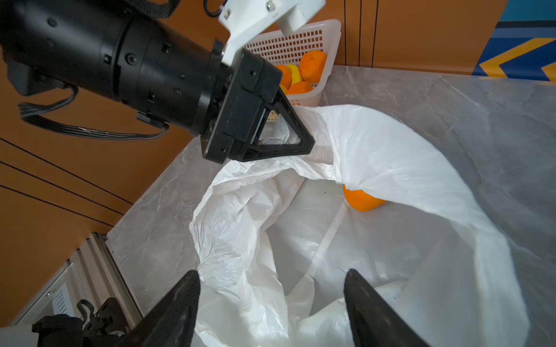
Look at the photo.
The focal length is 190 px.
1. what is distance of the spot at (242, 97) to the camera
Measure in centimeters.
11.7
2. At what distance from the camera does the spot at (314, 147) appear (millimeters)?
190
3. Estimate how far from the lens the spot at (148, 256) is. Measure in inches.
16.7
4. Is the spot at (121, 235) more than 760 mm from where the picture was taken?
No.
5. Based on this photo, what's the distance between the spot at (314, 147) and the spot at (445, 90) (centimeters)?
39.4
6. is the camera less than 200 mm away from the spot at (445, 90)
No.
